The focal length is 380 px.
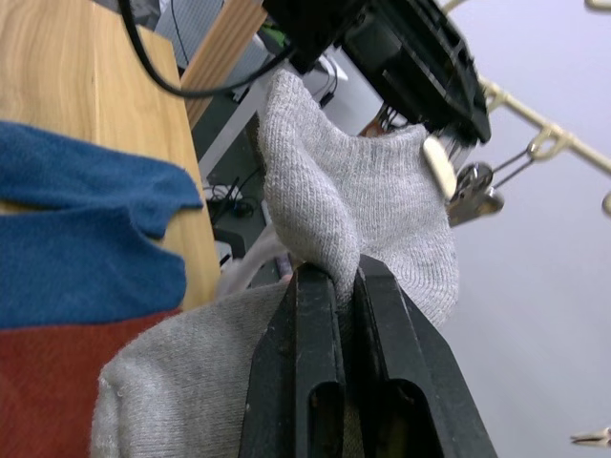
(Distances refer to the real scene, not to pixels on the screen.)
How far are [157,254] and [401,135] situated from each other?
224 mm

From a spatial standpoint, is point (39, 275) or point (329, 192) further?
point (39, 275)

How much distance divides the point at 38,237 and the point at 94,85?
0.209 meters

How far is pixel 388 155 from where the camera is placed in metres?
0.126

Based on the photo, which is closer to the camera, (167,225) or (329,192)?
(329,192)

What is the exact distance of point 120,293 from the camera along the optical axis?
0.868ft

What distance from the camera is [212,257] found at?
345 mm

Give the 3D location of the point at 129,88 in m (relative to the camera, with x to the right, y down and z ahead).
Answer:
(-0.196, -0.154, 0.411)

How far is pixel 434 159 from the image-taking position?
0.452 feet

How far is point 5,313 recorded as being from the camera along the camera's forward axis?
0.215 metres

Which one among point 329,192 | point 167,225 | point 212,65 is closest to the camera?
point 329,192

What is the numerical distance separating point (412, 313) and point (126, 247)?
25.7 cm

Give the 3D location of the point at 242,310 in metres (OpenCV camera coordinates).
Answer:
(-0.017, 0.023, 0.103)

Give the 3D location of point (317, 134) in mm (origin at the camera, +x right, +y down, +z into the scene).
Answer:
(3, -27, 109)

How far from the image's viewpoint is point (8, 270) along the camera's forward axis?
0.739 feet

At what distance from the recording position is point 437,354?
6.5 cm

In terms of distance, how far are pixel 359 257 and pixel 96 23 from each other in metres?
0.515

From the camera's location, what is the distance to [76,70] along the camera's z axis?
0.377 m

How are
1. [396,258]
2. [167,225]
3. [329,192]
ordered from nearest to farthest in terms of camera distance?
1. [329,192]
2. [396,258]
3. [167,225]

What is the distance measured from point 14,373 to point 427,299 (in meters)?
0.219

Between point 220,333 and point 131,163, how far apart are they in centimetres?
28.4

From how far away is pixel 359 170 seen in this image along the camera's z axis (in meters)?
0.120

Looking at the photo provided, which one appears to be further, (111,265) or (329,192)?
(111,265)
